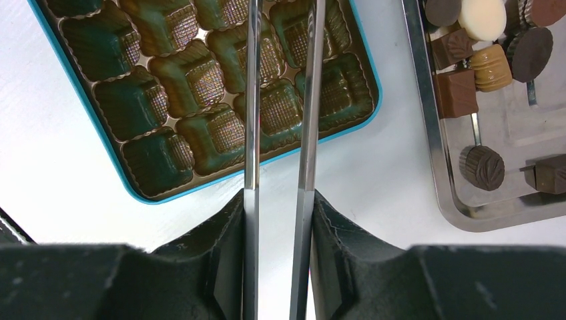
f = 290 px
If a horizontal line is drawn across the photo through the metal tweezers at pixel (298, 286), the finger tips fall above it.
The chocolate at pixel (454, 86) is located 16.1 centimeters from the end effector's fingertips.
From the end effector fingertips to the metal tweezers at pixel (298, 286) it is 5.0 centimeters.
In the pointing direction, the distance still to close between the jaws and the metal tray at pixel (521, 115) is 9.1 centimeters.
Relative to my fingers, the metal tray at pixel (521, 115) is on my right.
